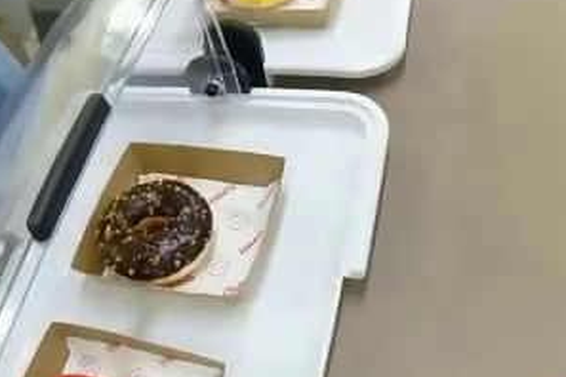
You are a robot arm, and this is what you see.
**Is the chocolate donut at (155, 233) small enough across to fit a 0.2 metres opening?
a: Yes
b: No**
a

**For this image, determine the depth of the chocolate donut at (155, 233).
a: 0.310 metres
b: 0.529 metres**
b

